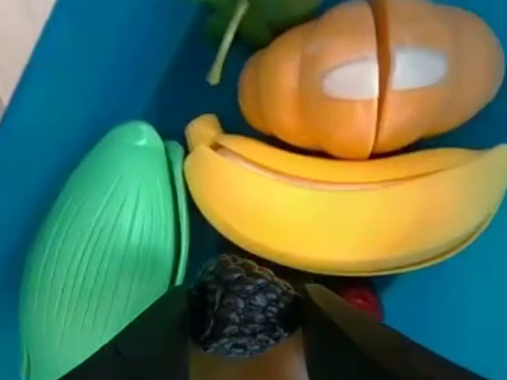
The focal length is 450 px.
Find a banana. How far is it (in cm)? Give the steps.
Pixel: (334, 217)
Edge pixels: (189, 186), (492, 217)
Size in pixels = √((492 − 189)² + (217 − 186)²) = 305 px
Actual size ≈ 8.4 cm
Depth = focal length × actual size / size in pixels = 450 × 8.4 / 305 = 12.4 cm
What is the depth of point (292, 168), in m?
0.126
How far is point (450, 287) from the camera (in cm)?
15.7
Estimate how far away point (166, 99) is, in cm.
15.3
